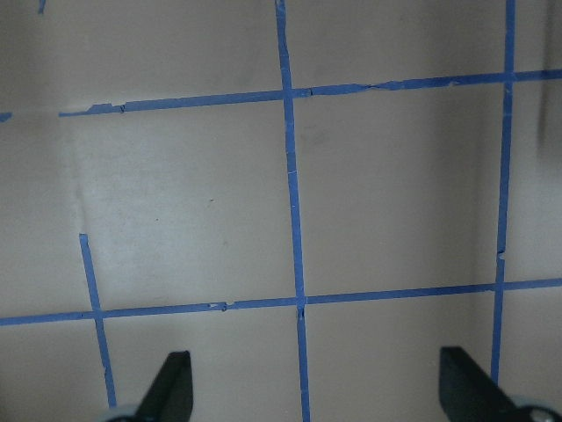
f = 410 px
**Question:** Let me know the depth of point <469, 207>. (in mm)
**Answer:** 467 mm

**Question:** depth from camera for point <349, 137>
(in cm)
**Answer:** 45.0 cm

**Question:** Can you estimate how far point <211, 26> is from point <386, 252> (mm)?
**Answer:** 316 mm

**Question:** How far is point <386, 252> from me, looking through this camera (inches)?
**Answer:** 18.8 in

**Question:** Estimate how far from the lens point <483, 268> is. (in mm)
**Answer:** 483 mm

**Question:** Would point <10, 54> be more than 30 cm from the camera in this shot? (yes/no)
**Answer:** yes

